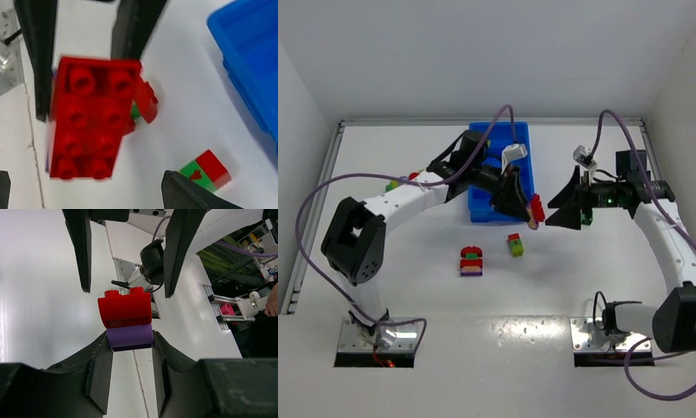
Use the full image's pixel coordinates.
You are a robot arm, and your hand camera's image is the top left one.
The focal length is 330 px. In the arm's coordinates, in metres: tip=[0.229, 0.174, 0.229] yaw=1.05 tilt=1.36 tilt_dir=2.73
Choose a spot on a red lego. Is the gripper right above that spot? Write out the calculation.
Red lego: at (93, 117)
Going straight down, the gripper lands at: (90, 186)
Error right in the picture ≈ 0.014 m
Error up in the picture ≈ 0.020 m
Picture right, in the arm's axes = (cos(yaw), sin(yaw)) = (cos(1.05), sin(1.05)) = (0.498, 0.867)
Picture up, in the arm's axes = (-sin(yaw), cos(yaw)) = (-0.867, 0.498)
Move = error right · picture right + error up · picture up = 0.014 · (0.498, 0.867) + 0.020 · (-0.867, 0.498) = (-0.010, 0.022) m
Target = tip + move = (0.229, 0.174) + (-0.010, 0.022) = (0.219, 0.196) m
Distance to move = √((-0.010)² + 0.022²) = 0.024 m
Lined up (within 0.02 m)? 0.024 ≥ 0.02, so no
